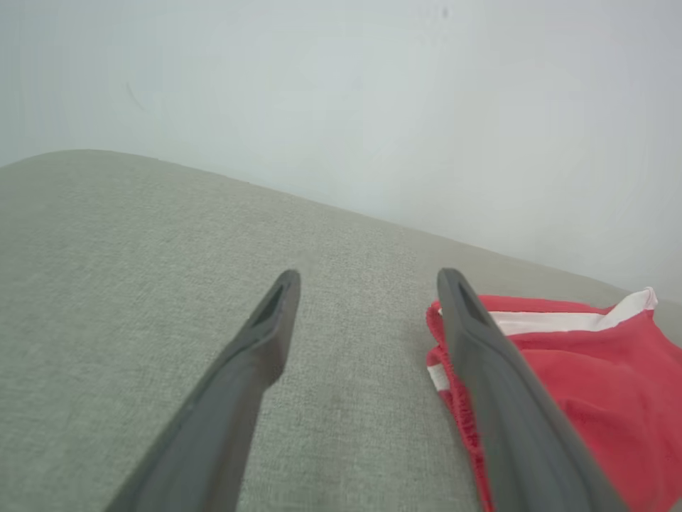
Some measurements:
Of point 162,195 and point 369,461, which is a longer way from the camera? point 162,195
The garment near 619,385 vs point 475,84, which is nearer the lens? garment near 619,385
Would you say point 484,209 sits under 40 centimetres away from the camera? No.
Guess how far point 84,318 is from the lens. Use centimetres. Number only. 20.4
